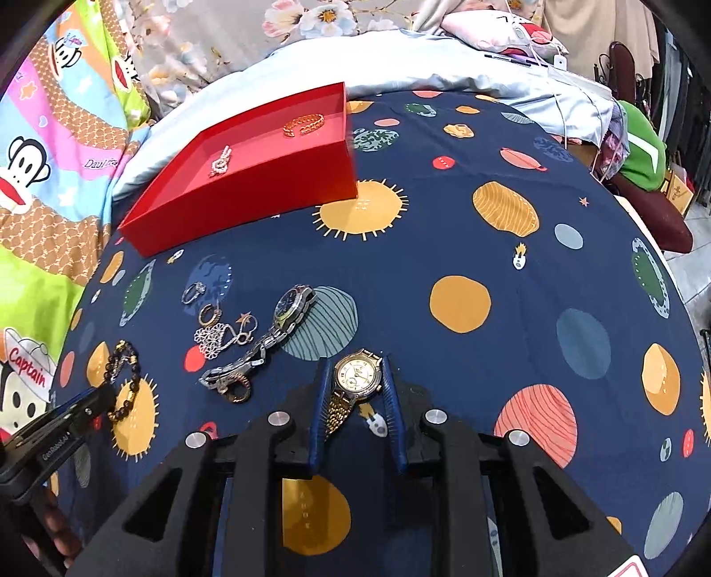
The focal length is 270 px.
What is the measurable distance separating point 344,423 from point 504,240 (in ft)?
0.472

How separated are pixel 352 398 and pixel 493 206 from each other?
16.0cm

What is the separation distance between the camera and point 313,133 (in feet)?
0.994

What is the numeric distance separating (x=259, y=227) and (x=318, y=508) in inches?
7.79

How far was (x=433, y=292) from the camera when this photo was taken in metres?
0.147

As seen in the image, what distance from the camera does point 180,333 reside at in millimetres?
169

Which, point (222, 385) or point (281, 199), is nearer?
point (222, 385)

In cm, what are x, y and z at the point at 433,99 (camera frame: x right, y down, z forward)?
(11.1, -28.9, 31.1)

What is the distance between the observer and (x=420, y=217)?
180 mm

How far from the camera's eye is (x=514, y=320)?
12.8cm

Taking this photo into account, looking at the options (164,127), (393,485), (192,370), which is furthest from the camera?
(164,127)

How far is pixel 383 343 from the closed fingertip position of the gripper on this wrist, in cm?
2.0

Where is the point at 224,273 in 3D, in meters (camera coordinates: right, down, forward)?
(-0.100, -0.019, 0.190)

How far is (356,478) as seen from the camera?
104 millimetres

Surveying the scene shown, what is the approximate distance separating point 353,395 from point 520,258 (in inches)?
4.94

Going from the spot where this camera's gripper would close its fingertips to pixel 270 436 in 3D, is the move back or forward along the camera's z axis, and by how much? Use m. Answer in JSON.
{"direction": "back", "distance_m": 0.062}

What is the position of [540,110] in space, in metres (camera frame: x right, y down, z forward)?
(0.330, -0.340, 0.325)

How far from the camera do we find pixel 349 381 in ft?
0.403

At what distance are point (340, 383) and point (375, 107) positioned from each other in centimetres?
36.2

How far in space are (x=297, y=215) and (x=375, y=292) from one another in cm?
9.7

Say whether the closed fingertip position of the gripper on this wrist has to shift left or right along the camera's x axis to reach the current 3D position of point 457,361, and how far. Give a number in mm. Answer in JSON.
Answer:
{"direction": "right", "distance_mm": 47}

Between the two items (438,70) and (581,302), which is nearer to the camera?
(581,302)

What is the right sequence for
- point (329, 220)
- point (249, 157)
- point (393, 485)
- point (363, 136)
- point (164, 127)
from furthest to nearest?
point (164, 127)
point (249, 157)
point (363, 136)
point (329, 220)
point (393, 485)

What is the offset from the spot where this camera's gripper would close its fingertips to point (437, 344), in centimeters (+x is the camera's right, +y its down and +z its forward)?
(3.8, -1.4, 0.2)

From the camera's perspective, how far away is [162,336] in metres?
0.172

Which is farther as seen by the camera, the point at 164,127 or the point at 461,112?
the point at 164,127

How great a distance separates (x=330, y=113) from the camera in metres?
0.331
